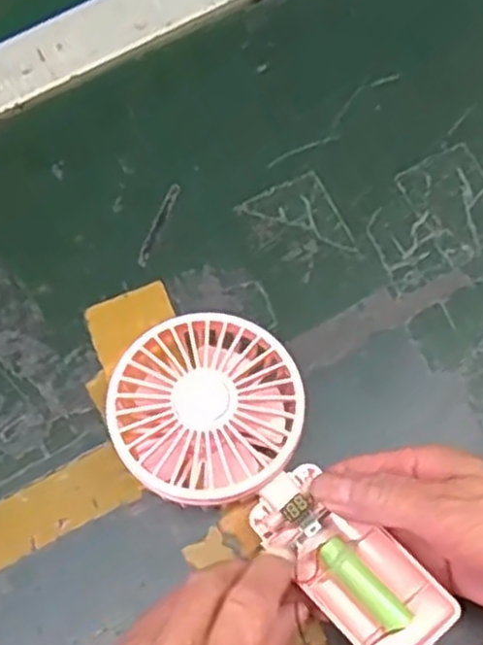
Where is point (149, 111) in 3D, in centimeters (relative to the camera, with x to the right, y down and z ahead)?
(-5.2, -11.6, 43.2)

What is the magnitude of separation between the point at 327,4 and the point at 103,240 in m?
0.193

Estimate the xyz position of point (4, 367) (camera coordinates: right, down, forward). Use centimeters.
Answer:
(-12.4, 2.4, 37.6)

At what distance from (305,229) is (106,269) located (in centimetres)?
10.9

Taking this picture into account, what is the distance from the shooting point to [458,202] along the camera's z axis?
0.411 meters

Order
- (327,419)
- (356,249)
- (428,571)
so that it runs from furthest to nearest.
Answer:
(356,249), (327,419), (428,571)

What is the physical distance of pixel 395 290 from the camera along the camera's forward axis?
39.2 centimetres

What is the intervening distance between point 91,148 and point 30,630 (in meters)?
0.260

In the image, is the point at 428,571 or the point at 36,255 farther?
the point at 36,255

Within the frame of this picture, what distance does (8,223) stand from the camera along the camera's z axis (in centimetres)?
40.6

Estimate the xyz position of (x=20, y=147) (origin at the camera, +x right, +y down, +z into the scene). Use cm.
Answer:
(-12.3, -9.5, 42.1)

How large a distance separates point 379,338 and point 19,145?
0.225m

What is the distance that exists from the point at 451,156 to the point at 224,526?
23.8cm

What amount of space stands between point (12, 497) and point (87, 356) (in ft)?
0.270

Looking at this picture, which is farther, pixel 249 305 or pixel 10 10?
pixel 10 10

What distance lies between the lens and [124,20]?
1.452 ft

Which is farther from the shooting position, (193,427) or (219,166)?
(219,166)

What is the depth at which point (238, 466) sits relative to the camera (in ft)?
1.021

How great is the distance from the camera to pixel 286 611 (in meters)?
0.295

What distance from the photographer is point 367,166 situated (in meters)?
0.421

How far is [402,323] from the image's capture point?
1.265 ft

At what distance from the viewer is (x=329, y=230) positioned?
40.5 centimetres

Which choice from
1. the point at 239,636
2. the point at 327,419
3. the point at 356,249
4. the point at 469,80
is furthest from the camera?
the point at 469,80
